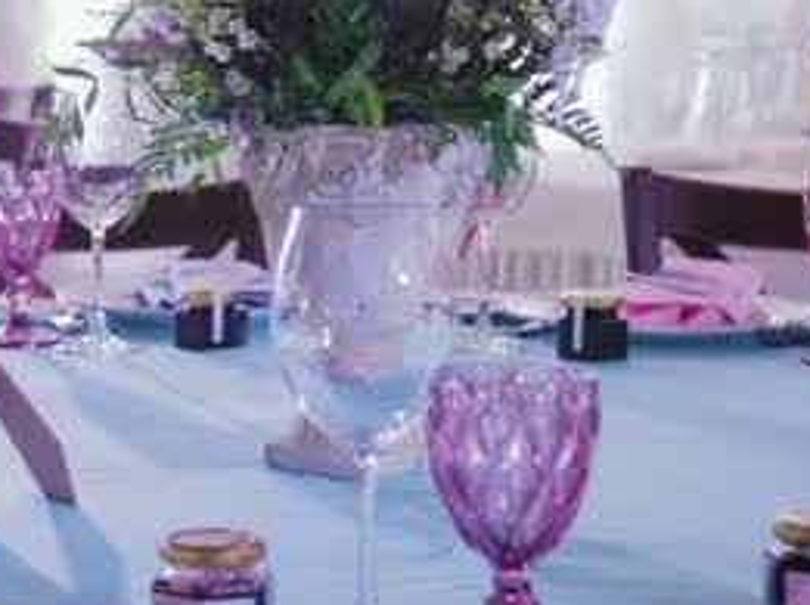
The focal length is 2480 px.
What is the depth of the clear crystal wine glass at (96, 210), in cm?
228.9
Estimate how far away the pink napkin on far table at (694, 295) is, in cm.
227.5
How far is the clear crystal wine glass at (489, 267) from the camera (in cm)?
170.6
